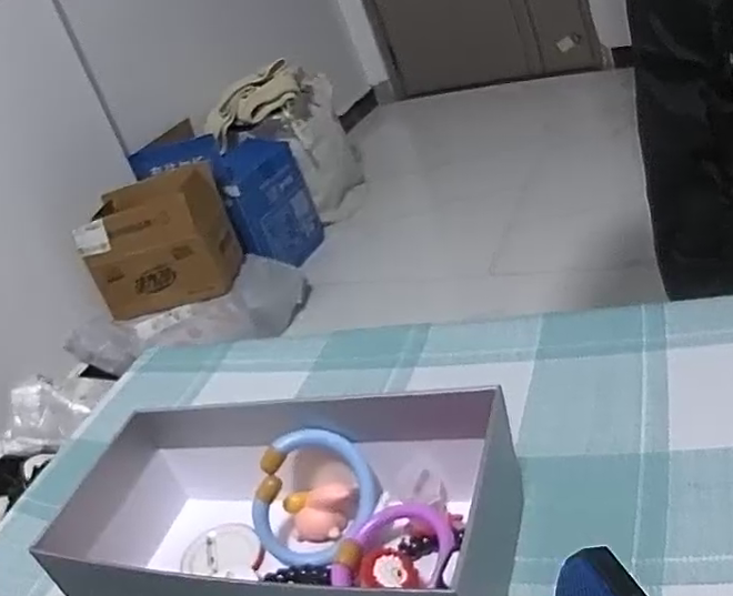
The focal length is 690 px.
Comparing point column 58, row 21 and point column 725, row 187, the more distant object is point column 58, row 21.
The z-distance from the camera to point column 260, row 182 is 147 centimetres.
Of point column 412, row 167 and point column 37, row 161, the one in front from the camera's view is point column 37, row 161.
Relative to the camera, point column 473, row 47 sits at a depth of 248 centimetres.
